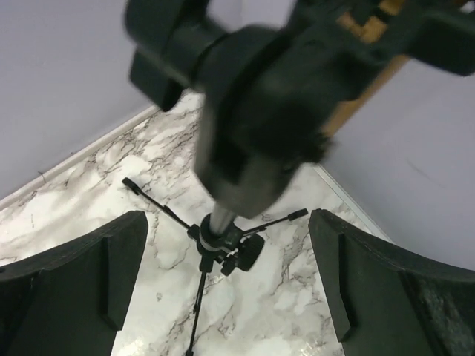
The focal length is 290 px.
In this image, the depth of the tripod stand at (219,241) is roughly 15.7 cm.
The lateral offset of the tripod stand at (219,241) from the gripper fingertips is 0.5 cm left.
